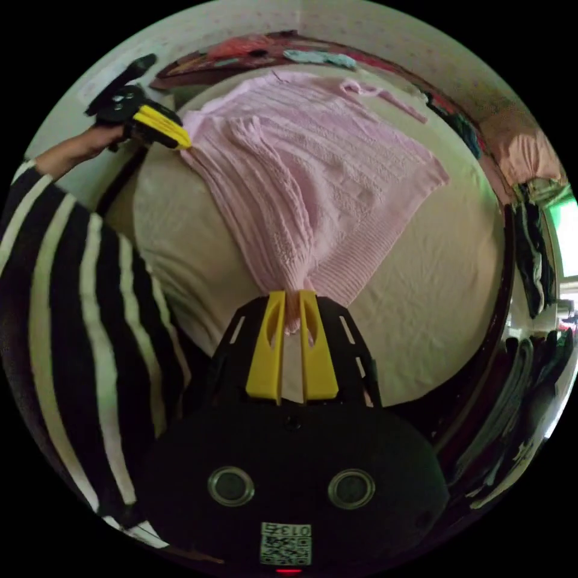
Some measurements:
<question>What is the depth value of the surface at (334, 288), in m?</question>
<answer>0.203 m</answer>
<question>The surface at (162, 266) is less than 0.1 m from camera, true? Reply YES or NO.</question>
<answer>NO</answer>
